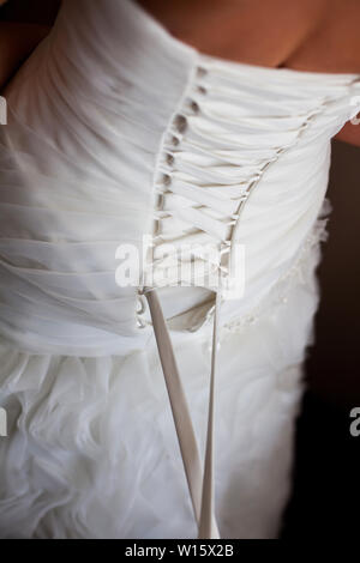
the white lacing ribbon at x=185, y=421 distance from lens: 39.1 in
